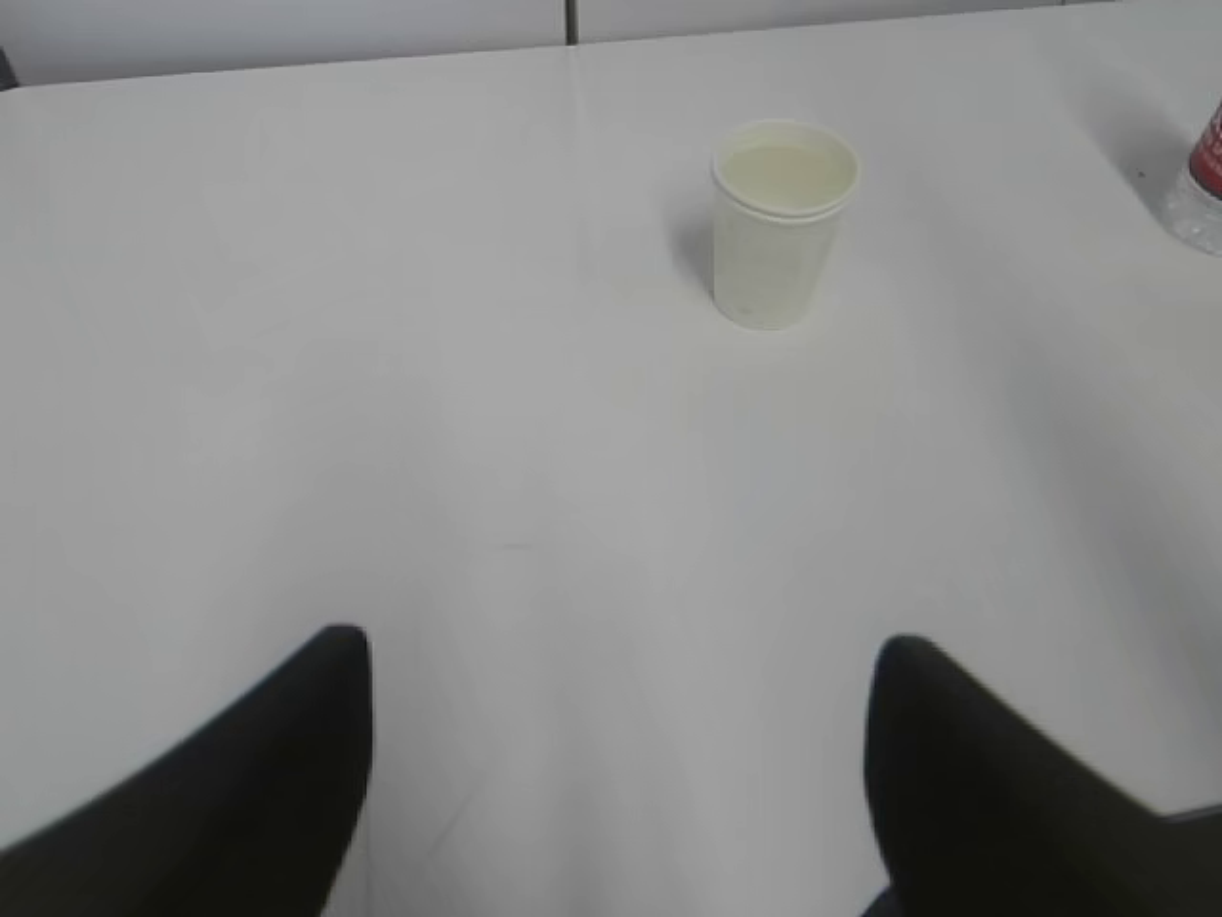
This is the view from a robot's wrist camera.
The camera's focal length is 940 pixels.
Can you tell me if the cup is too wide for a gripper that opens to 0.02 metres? yes
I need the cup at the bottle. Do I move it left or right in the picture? right
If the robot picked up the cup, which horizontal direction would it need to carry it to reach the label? right
